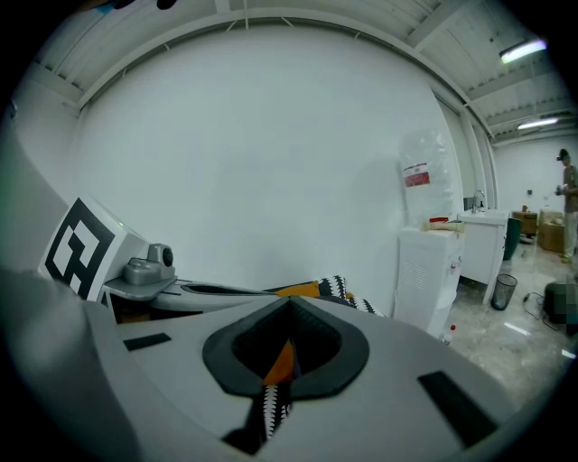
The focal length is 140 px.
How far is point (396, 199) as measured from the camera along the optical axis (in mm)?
702

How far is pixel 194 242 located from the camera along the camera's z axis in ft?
1.964

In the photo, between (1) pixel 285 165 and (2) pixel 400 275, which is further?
(2) pixel 400 275

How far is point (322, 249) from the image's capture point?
0.674m

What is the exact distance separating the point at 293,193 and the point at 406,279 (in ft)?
2.658

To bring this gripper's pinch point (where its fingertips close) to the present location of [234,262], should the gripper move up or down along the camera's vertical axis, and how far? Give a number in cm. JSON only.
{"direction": "down", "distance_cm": 10.6}

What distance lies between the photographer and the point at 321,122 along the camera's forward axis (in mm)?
615

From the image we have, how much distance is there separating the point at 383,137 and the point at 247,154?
818 mm

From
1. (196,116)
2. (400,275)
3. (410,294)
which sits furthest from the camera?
(400,275)

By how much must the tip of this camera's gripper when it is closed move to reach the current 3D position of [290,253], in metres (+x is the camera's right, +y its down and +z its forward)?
(0.007, 0.062, 0.550)

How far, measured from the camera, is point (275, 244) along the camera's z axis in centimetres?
64.6

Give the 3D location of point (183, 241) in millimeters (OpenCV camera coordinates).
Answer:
(-542, 60, 591)

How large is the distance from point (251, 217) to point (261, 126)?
1.516ft

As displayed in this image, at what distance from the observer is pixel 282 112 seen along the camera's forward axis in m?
0.588

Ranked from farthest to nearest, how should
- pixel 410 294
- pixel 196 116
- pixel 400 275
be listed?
pixel 400 275 → pixel 410 294 → pixel 196 116

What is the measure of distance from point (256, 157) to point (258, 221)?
0.309m

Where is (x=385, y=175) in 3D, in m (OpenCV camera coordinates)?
(0.559, -0.319, 0.682)

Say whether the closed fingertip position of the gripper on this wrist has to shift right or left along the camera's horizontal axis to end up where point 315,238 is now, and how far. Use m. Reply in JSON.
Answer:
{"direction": "right", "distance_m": 0.131}

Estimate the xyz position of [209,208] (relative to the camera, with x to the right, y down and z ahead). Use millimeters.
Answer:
(-385, -99, 596)

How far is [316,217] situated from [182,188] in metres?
0.689

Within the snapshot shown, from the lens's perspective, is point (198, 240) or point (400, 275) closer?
point (198, 240)

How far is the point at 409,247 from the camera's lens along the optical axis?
607 millimetres

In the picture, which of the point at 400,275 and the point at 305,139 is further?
the point at 400,275

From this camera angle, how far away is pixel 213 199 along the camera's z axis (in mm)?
594

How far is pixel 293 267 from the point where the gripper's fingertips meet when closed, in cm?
57.5

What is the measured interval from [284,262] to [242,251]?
0.681 ft

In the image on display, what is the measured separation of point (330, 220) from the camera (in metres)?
0.666
